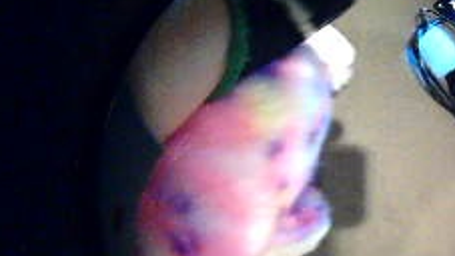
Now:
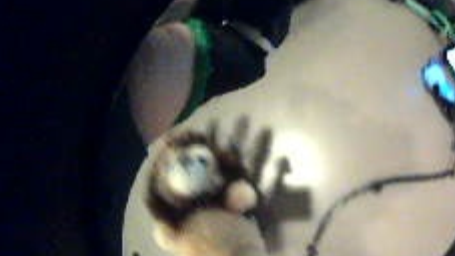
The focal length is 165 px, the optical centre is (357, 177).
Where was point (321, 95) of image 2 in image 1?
out of view
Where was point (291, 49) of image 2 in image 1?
out of view
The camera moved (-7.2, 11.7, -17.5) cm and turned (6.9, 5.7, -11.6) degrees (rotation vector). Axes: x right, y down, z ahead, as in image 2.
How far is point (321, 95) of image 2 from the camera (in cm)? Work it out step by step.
Same point in image 1: out of view, so can't triangulate
Depth ≈ 17.7 cm
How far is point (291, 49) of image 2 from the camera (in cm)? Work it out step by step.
Same point in image 1: out of view, so can't triangulate
Depth ≈ 16.0 cm
